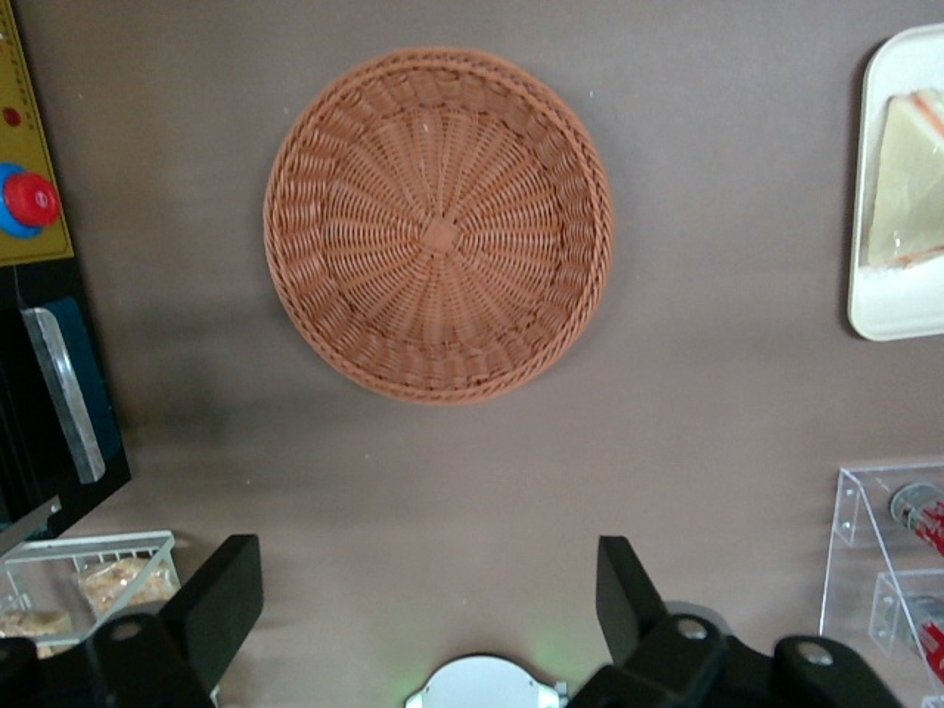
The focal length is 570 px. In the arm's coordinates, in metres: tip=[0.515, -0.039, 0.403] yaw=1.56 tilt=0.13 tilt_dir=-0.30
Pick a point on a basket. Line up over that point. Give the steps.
Basket: pixel (440, 205)
Where the gripper would land: (474, 299)
Gap right in the picture ≈ -0.029 m
Gap up in the picture ≈ 0.086 m
Picture right, in the arm's axes = (cos(yaw), sin(yaw)) = (cos(1.56), sin(1.56)) = (0.011, 1.000)
Picture up, in the arm's axes = (-sin(yaw), cos(yaw)) = (-1.000, 0.011)
Move = gap right · picture right + gap up · picture up = -0.029 · (0.011, 1.000) + 0.086 · (-1.000, 0.011) = (-0.086, -0.028) m
New position = tip + move = (0.515, -0.039) + (-0.086, -0.028) = (0.429, -0.067) m
Distance to move = √((-0.086)² + (-0.028)²) = 0.090 m
Lined up to begin with (within 0.02 m)? 0.090 ≥ 0.02, so no
